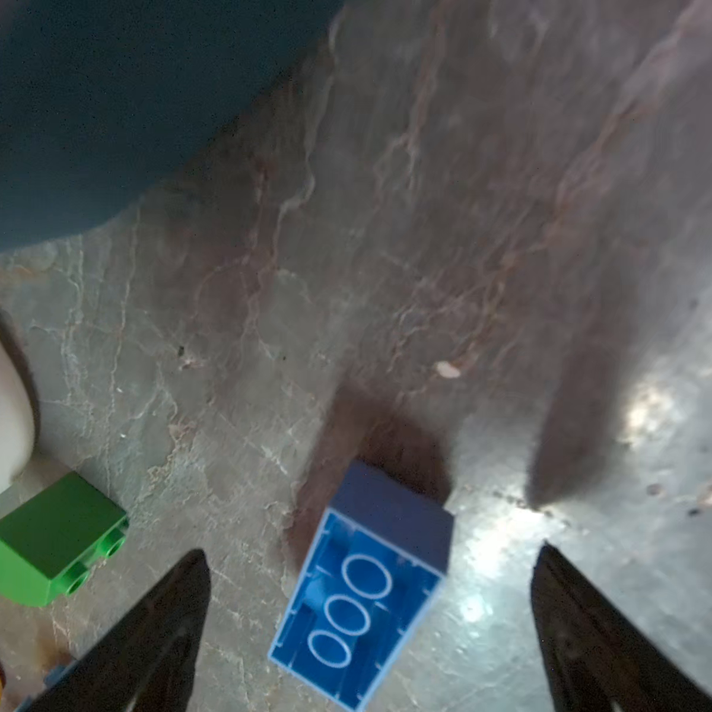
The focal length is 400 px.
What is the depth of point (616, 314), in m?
0.09
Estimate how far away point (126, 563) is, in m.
0.17
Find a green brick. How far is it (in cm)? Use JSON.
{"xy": [47, 542], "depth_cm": 14.1}
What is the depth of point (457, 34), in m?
0.08
